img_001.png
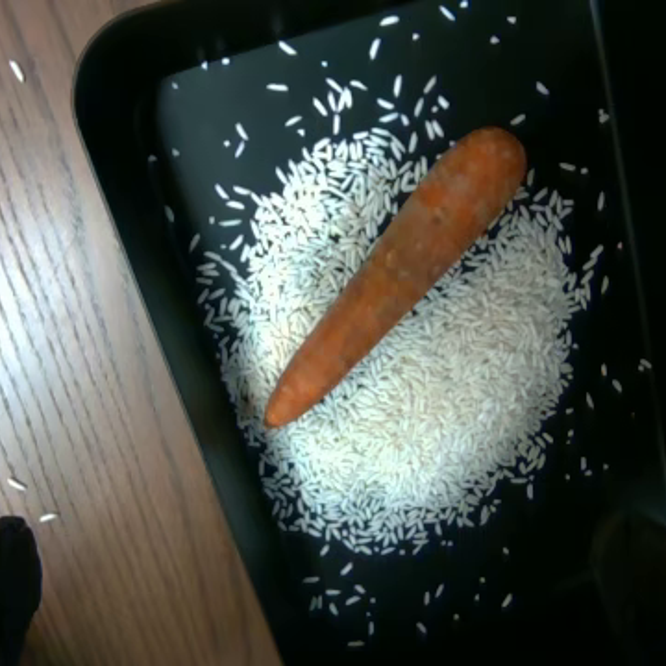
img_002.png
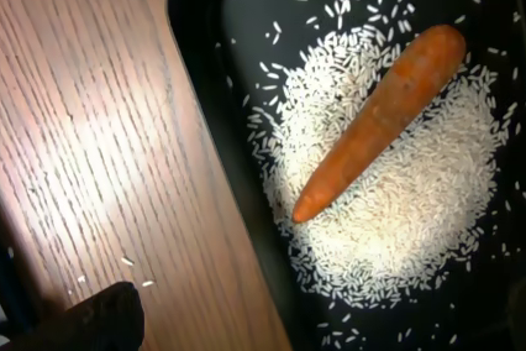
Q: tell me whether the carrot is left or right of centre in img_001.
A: Right.
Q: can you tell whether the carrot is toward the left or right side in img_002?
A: Right.
